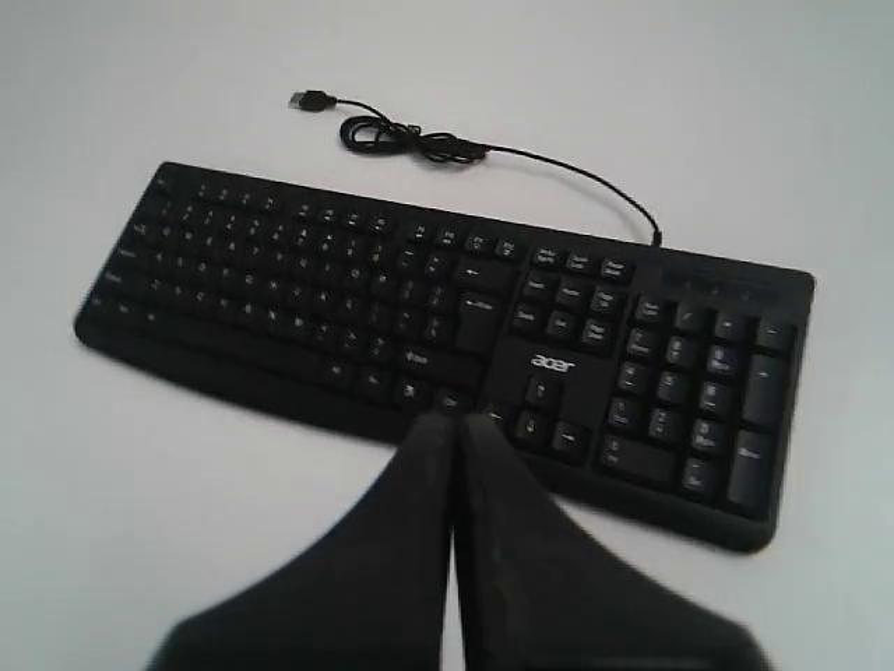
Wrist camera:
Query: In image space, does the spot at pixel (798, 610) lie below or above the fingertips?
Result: below
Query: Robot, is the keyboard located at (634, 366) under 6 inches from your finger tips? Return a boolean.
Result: false
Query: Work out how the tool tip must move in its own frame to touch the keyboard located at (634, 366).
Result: right 3.8 inches / down 3.0 inches / forward 8.4 inches
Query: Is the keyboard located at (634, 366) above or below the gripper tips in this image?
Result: above
